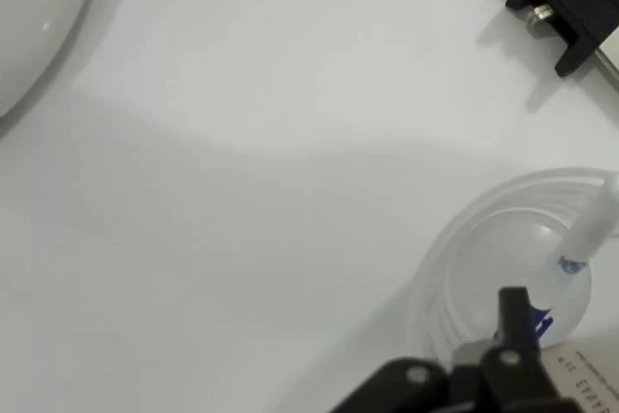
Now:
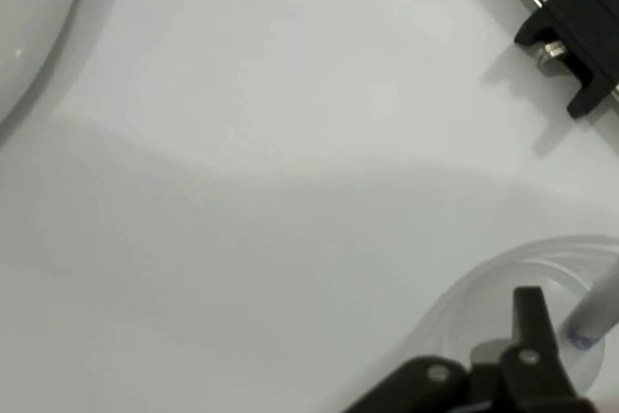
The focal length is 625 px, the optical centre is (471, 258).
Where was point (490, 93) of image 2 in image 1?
[483, 54]
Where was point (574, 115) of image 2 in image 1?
[561, 74]
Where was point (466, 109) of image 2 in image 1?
[462, 70]
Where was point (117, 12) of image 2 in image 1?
out of view
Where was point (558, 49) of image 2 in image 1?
[546, 11]
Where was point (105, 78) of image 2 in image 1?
[125, 44]
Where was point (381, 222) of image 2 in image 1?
[386, 176]
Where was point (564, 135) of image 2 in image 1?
[553, 92]
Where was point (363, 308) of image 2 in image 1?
[371, 255]
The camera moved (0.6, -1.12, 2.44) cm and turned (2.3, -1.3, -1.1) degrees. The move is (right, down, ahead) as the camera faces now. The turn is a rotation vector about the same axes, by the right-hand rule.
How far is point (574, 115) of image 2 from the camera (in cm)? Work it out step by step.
In image 1: (561, 74)
Lens distortion: small
Without the rotation = (561, 74) rotated by (-2.3, 1.3, 1.1) degrees = (578, 102)
Shift in y = 102 − 115 = -13 px
Pixels from centre = 102 − 258 = -156 px
Depth = (focal length × move down − pixels from centre × move ahead) / shift = (625 × (-1.12) − (-156) × 2.44) / (-13) = (-700 − (-380.64)) / (-13) = -319.36 / (-13) = 24.6 cm
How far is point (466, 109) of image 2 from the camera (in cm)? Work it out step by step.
In image 1: (462, 70)
Lens distortion: small
Without the rotation = (462, 70) rotated by (-2.3, 1.3, 1.1) degrees = (480, 97)
Shift in x = 480 − 466 = 14 px
Pixels from centre = 480 − 471 = 9 px
Depth = (focal length × move right − pixels from centre × move ahead) / shift = (625 × 0.6 − 9 × 2.44) / 14 = (375 − 21.96) / 14 = 353.04 / 14 = 25.2 cm
